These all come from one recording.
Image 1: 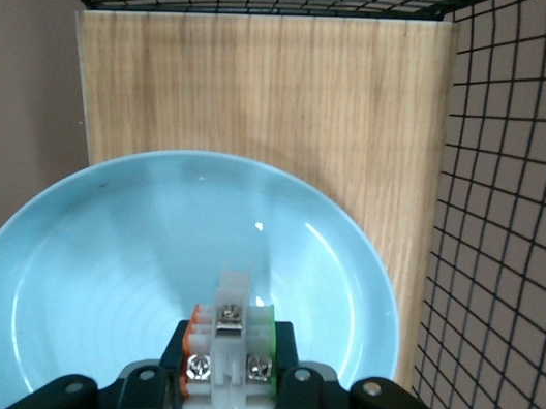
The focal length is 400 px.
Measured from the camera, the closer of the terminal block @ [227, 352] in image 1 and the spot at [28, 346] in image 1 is the terminal block @ [227, 352] in image 1.
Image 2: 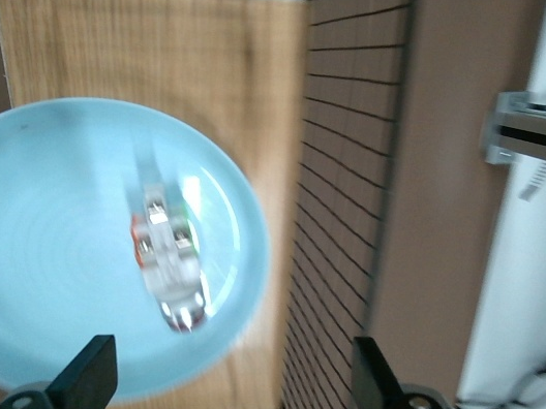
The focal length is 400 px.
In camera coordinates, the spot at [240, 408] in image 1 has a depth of 12.4 cm.
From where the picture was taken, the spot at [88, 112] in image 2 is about 18.3 cm away.
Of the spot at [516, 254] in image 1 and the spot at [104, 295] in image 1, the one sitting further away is the spot at [516, 254] in image 1.
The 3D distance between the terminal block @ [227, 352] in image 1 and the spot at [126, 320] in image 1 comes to 7.1 cm.
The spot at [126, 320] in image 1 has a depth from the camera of 17.2 cm.
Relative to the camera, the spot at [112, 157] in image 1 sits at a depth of 16.1 cm.
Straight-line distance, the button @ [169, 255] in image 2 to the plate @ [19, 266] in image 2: 8.1 cm.
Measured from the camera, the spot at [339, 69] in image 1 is 16.4 cm away.
